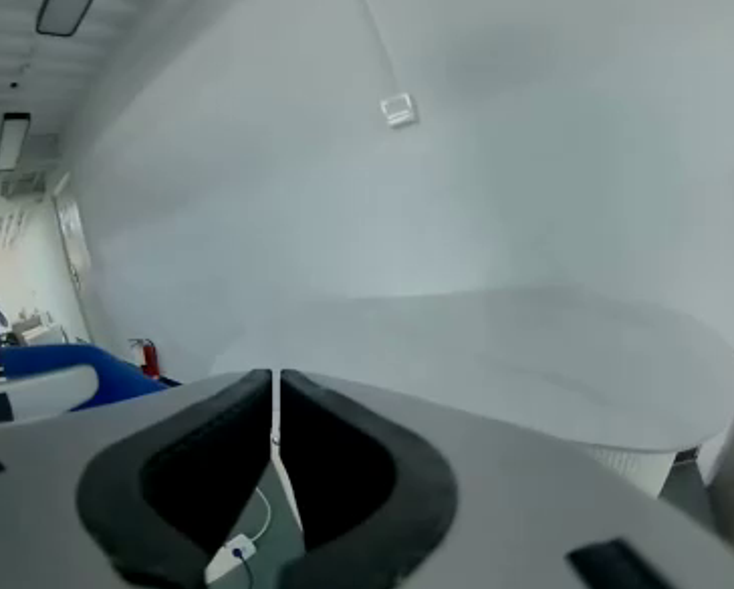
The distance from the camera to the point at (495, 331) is 97.9 centimetres.
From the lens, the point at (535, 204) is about 81.0 centimetres away.
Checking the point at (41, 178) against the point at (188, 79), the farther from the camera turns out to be the point at (41, 178).
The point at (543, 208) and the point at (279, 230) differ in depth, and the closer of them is the point at (543, 208).
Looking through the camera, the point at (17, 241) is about 315.3 centimetres away.
